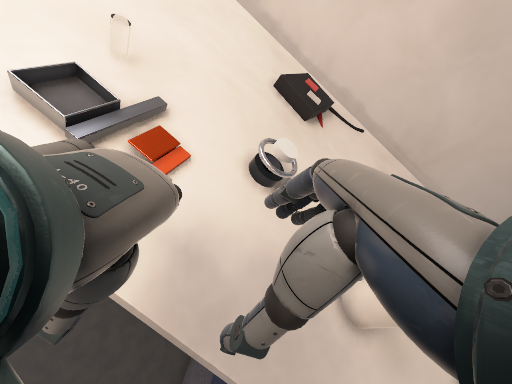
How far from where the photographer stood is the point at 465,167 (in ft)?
3.876

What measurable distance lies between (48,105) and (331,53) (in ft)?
4.109

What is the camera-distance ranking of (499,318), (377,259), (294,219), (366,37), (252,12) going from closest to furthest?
(499,318)
(377,259)
(294,219)
(366,37)
(252,12)

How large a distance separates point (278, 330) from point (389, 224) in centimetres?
7.1

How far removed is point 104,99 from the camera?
1.173 feet

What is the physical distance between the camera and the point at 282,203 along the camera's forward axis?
0.180 meters

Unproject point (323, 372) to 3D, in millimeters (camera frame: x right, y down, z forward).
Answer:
(107, 285, 333)

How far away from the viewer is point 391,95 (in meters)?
1.128

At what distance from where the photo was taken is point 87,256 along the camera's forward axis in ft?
0.245

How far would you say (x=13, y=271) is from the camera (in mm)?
42

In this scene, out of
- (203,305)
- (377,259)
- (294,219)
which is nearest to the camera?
(377,259)

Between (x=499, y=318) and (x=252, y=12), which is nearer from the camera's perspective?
(x=499, y=318)

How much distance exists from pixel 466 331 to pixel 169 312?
0.296 meters

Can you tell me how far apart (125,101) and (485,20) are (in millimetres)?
1377

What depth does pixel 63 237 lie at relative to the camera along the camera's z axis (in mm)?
51

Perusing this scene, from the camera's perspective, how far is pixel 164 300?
26.8cm

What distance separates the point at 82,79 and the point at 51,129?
11.3 cm

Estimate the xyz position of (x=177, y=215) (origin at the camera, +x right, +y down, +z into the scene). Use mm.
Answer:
(-124, 37, 334)

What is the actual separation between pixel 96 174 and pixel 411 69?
4.570 ft

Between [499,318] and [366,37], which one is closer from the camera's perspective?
[499,318]

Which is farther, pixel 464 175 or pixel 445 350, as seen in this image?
pixel 464 175

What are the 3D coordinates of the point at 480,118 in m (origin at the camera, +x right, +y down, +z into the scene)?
(1.106, -0.362, 1.039)

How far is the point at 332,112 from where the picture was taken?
99.9cm
